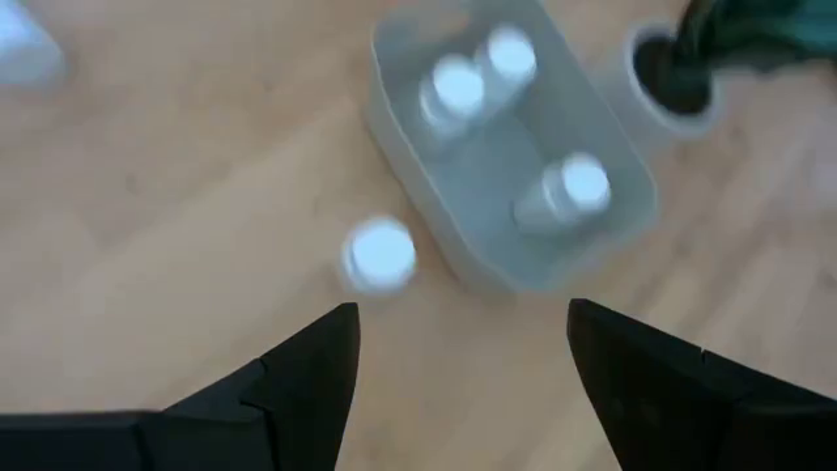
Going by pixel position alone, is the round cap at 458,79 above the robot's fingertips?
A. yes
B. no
A. yes
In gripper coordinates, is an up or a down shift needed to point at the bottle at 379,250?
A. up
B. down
B. down
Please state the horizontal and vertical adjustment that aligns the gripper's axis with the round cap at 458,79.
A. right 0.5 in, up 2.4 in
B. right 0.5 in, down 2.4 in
A. right 0.5 in, up 2.4 in
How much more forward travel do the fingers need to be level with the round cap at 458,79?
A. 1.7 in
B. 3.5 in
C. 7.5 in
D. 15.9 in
C. 7.5 in
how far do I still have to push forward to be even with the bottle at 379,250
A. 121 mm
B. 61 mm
A. 121 mm
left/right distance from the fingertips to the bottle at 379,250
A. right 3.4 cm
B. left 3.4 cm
B. left 3.4 cm
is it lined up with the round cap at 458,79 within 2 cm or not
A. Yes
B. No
B. No
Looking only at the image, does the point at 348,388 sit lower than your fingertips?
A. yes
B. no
A. yes
